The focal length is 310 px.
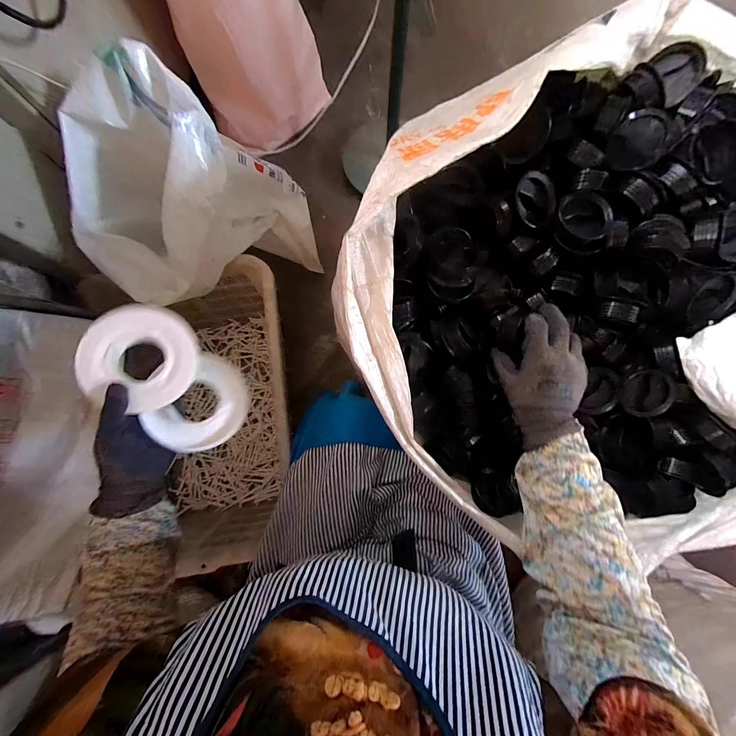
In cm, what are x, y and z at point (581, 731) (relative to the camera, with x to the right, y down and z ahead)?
(14.4, 24.5, 20.9)

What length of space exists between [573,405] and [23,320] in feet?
3.05

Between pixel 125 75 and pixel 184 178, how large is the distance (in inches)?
6.75

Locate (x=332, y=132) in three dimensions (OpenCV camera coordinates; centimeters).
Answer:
(-10.8, -70.8, 92.9)

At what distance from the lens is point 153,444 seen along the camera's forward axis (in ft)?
1.32

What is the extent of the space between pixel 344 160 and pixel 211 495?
109.2 centimetres

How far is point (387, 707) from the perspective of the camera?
0.659 ft

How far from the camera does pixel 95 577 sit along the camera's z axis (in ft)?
1.09

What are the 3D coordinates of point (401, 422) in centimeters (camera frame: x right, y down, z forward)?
(4.1, 6.6, 37.6)

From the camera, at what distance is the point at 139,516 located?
14.22 inches

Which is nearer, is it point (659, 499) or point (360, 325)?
point (360, 325)

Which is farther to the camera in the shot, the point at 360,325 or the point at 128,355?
the point at 128,355

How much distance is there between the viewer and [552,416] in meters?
0.35

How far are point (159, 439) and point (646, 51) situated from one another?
2.817 feet

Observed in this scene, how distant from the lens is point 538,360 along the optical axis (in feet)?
1.17

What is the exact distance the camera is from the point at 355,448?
19.50 inches

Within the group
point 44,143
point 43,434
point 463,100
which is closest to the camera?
point 463,100

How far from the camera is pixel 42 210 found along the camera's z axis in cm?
57.8

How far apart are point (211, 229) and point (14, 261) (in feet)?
1.28

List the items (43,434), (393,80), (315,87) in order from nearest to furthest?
(43,434) → (393,80) → (315,87)

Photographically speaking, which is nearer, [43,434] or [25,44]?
[25,44]

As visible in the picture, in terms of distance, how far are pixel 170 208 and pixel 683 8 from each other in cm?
78.4

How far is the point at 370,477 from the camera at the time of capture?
47.9 cm
